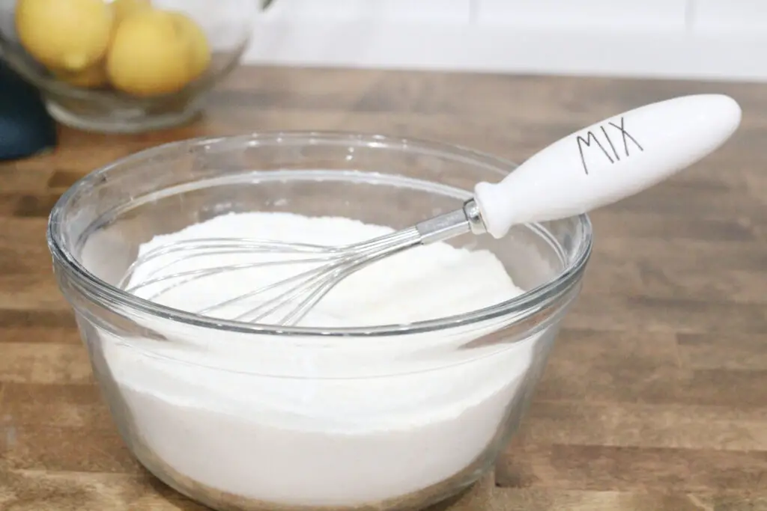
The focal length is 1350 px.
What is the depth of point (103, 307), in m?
0.525
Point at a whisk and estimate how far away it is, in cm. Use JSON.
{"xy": [491, 204], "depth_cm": 55.3}
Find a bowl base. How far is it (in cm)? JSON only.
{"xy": [123, 118], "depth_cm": 97.5}
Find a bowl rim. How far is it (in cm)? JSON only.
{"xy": [172, 314], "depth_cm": 50.5}
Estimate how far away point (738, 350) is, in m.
0.697
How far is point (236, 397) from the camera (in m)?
0.516
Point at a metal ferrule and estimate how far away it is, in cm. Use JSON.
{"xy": [452, 224], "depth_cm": 56.4}
